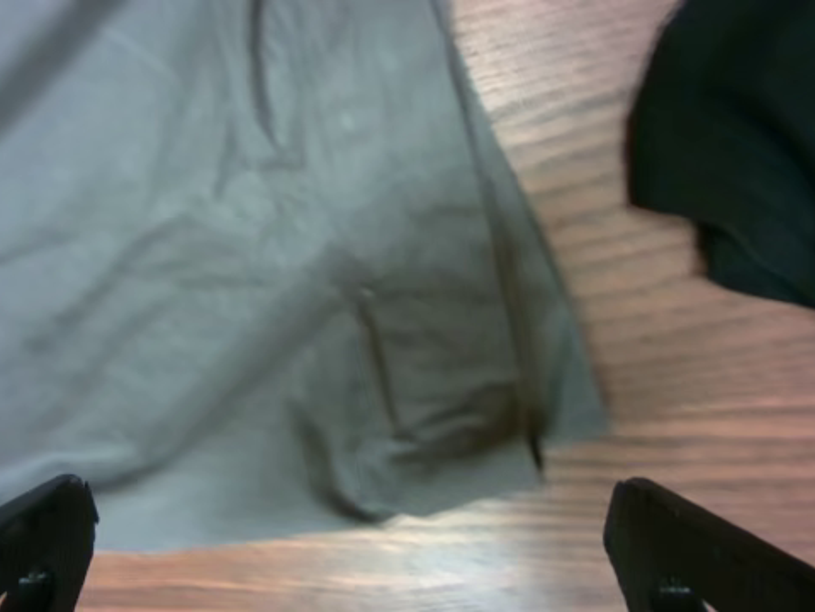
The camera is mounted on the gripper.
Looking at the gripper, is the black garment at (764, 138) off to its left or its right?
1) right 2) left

1

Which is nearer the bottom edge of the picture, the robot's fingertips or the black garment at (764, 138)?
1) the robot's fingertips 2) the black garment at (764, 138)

1

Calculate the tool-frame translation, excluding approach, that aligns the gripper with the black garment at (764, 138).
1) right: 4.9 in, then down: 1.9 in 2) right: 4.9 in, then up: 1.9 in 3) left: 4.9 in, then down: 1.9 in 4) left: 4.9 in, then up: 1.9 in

2

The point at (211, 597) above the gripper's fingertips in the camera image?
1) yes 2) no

2

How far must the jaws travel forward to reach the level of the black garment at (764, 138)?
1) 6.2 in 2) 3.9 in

2

